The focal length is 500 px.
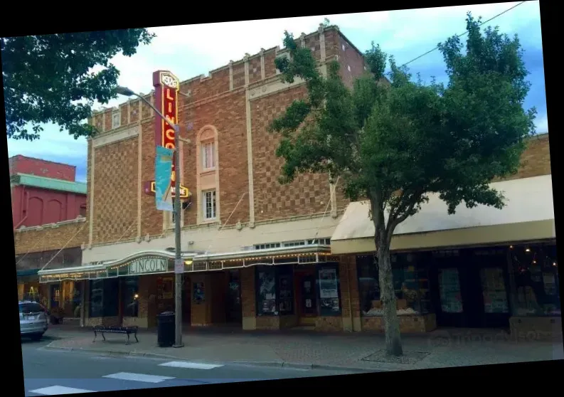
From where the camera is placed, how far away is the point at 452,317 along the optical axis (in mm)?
15898

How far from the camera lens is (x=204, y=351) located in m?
14.8

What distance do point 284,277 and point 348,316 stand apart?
326cm

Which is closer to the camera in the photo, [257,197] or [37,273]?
[257,197]

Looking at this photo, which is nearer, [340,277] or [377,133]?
[377,133]

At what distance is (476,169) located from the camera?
1138cm

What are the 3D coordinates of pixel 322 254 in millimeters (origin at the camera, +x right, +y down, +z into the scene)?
(1310, 1804, 16266)

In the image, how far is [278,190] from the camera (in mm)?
18859

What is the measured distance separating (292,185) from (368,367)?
8451 mm

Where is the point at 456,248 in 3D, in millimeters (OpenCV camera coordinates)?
(5406, 1556, 15617)

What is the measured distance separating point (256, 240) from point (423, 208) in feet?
21.7

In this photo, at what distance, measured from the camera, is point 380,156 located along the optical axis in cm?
1147

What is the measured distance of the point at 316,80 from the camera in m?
13.2

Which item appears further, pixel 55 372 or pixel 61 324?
pixel 61 324

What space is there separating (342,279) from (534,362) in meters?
7.45

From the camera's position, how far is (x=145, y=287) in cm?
2272

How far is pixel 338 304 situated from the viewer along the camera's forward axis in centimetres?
1709

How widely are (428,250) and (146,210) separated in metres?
12.9

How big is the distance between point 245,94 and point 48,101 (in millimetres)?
10065

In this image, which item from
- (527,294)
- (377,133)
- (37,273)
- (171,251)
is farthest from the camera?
(37,273)

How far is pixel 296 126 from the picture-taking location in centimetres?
1384

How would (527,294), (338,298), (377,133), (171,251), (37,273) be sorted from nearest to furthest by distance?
(377,133) → (527,294) → (338,298) → (171,251) → (37,273)

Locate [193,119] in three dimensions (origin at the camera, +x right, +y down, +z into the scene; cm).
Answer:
(-378, -337, 2158)
